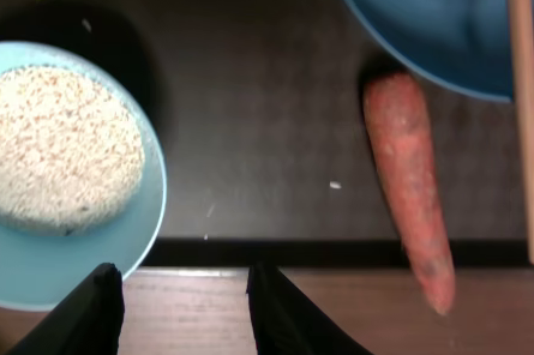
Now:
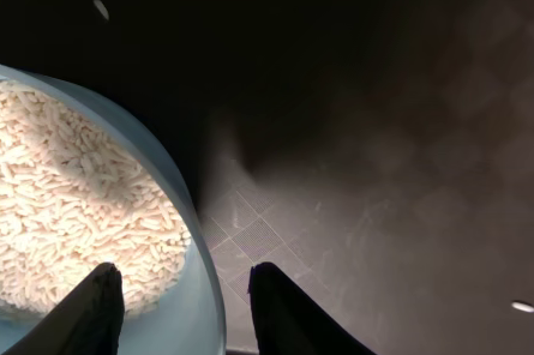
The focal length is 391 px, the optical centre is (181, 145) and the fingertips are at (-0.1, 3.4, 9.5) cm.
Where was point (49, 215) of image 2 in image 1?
[58, 147]
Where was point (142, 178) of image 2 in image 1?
[115, 119]
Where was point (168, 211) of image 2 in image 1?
[131, 140]
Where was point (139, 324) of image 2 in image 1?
[116, 221]
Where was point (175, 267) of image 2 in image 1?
[136, 179]
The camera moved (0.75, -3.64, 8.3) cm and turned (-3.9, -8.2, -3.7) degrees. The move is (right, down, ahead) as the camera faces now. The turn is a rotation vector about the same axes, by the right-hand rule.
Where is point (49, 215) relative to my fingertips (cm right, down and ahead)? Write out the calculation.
In image 1: (58, 147)
Lens distortion: small
Corrected for the turn = (58, 147) rotated by (3.9, 8.2, 3.7) degrees = (118, 115)
Disparity in y = 115 - 215 = -100 px
Pixels from centre = 115 - 145 = -30 px
Depth = (focal length * move down - pixels from centre * move ahead) / disparity = (391 * (-3.64) - (-30) * 8.3) / (-100) = (-1423.24 - (-249)) / (-100) = -1174.24 / (-100) = 11.7 cm
Right of the camera = (x - centre x) * depth / focal length = (49 - 181) * 11.7 / 391 = -3.9 cm
Down from the camera = (y - centre y) * depth / focal length = (215 - 145) * 11.7 / 391 = 2.1 cm
Offset = (right, down, depth) - fingertips = (-3.9, 2.1, 11.7) - (-0.1, 3.4, 9.5) = (-3.8, -1.3, 2.2) cm
Would the fingertips close on that exact spot? no
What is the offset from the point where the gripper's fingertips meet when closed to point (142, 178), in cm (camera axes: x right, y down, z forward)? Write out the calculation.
In image 1: (115, 119)
Lens distortion: small
Corrected for the turn = (115, 119) rotated by (3.9, 8.2, 3.7) degrees = (174, 90)
Disparity in y = 90 - 178 = -88 px
Pixels from centre = 90 - 145 = -55 px
Depth = (focal length * move down - pixels from centre * move ahead) / disparity = (391 * (-3.64) - (-55) * 8.3) / (-88) = (-1423.24 - (-456.5)) / (-88) = -966.74 / (-88) = 11.0 cm
Right of the camera = (x - centre x) * depth / focal length = (142 - 181) * 11.0 / 391 = -1.1 cm
Down from the camera = (y - centre y) * depth / focal length = (178 - 145) * 11.0 / 391 = 0.9 cm
Offset = (right, down, depth) - fingertips = (-1.1, 0.9, 11.0) - (-0.1, 3.4, 9.5) = (-1.0, -2.5, 1.5) cm
Would the fingertips close on that exact spot? no
